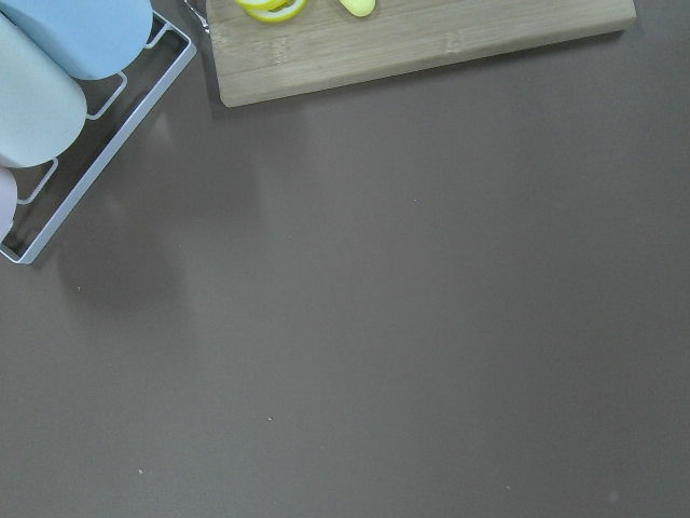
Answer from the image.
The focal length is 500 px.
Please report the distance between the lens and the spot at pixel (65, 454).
~0.396 m.
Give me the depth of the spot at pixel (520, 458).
~0.381 m.
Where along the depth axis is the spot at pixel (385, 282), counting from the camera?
~0.394 m.
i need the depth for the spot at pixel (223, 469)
~0.390 m.
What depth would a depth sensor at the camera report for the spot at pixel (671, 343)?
~0.382 m.
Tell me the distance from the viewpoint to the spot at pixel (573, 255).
~0.389 m.
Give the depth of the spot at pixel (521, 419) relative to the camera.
~0.383 m.
